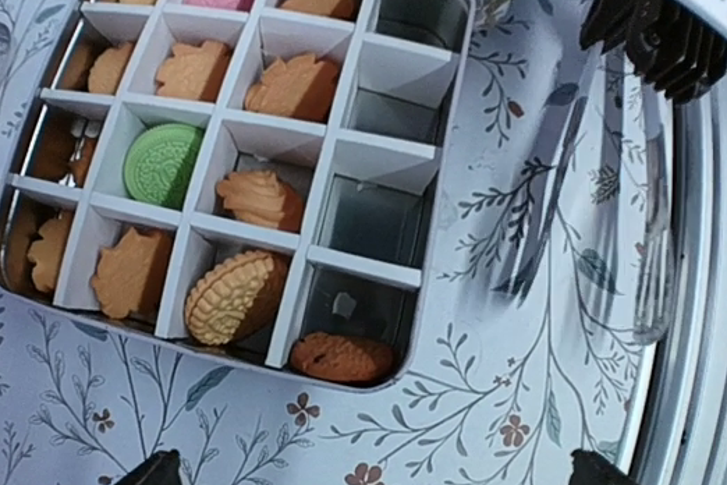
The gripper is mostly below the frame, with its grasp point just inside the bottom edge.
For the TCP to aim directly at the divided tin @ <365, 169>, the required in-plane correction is 0.005 meters to the left and 0.028 meters up.
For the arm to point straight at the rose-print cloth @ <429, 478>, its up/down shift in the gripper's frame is 0.106 meters down.
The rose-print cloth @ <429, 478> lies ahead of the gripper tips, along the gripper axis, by 0.079 meters.
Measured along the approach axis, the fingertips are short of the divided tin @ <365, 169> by 0.135 meters.
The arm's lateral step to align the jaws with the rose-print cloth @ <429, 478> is 0.026 meters to the right.
